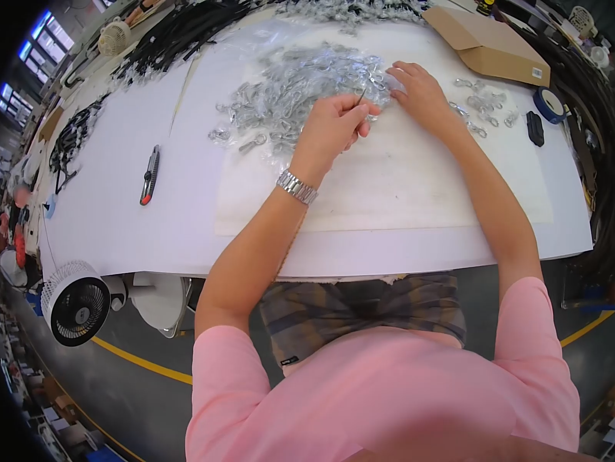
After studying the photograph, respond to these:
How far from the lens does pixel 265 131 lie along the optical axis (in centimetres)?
43.1

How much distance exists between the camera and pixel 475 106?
377mm

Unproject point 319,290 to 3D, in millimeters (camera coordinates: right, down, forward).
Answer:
(27, 140, 544)

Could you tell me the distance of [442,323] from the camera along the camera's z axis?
16.76 inches

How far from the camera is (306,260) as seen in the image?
1.255 ft

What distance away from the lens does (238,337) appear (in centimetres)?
27.5

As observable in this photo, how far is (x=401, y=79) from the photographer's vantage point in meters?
0.351

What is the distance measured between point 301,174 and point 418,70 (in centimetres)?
34.1

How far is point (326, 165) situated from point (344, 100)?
106 mm

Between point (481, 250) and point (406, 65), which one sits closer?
point (481, 250)

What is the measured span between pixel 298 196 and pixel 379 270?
0.176m

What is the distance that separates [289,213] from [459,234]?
27.5 cm

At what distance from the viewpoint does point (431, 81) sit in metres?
0.343

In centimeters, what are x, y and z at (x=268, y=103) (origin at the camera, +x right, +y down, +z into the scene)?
(-8.5, -25.6, 42.3)

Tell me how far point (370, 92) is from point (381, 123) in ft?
0.207

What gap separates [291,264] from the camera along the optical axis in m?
0.389

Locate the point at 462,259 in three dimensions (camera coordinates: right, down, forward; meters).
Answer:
(0.256, 0.049, 0.329)

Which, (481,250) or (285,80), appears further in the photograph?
(285,80)

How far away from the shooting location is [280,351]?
1.604 feet

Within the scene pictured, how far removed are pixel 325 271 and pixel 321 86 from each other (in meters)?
0.330
